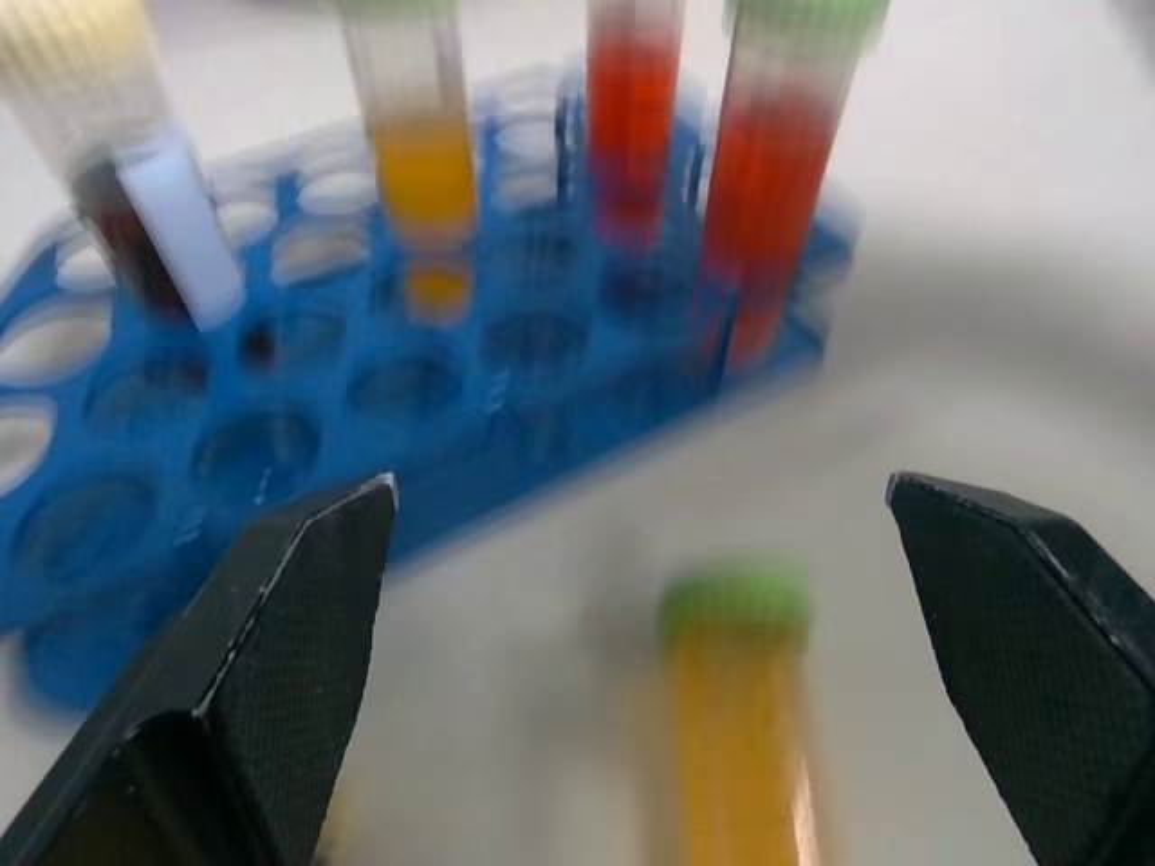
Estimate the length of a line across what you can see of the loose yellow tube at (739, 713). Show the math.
True span ≈ 2.7 cm
Edges: (672, 717), (806, 711)
Apparent span = sqrt((806 - 672)^2 + (717 - 711)^2) = 134 px
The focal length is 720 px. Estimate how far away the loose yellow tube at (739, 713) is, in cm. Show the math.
Distance = focal length * true span / apparent span = 720 * 2.7 / 134 = 14.5 cm
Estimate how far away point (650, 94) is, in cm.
21.6
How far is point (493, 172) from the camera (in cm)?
23.3
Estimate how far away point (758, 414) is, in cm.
22.3
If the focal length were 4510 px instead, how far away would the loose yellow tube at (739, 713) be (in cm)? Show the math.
Distance = focal length * true span / apparent span = 4510 * 2.7 / 134 = 90.9 cm
